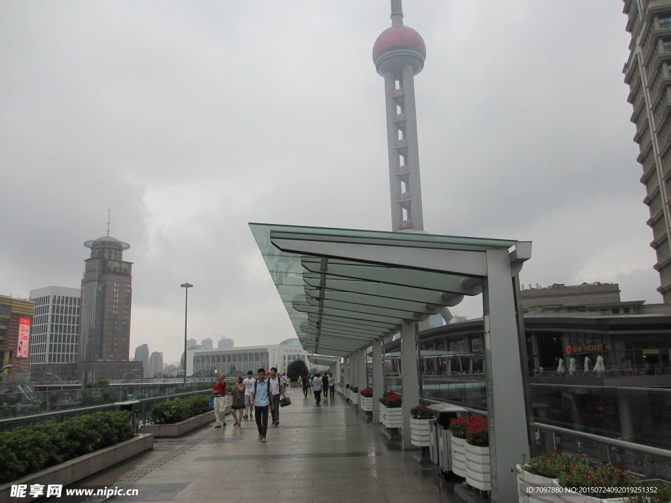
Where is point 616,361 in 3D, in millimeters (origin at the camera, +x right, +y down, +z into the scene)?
(27295, 10733, 53125)

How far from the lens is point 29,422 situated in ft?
26.2

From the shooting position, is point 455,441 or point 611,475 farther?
point 455,441

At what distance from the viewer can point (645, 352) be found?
53.4 m

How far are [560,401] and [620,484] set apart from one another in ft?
10.9

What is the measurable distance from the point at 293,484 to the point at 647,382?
1467 inches

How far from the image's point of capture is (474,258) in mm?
6086

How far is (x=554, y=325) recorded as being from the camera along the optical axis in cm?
5338

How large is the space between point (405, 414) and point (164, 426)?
6093 mm

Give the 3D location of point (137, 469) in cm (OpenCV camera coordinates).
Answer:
(-321, 355, 888)

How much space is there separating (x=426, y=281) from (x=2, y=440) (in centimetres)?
545

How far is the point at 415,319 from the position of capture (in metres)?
10.5

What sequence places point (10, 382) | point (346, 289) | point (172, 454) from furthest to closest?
point (10, 382) > point (172, 454) > point (346, 289)

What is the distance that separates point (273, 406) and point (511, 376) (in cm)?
1022

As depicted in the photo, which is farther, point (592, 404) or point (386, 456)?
point (386, 456)

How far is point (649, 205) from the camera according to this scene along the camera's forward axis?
67.5m

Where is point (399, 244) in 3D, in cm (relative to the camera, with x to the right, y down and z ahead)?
(71, -8, 606)

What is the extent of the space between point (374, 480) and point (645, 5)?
71.5 meters

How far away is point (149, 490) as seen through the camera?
7.37m

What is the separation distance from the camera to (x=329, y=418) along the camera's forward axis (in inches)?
711

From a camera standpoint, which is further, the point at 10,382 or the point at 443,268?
the point at 10,382

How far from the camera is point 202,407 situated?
54.7 feet

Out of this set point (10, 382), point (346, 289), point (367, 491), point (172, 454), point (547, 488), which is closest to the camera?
point (547, 488)
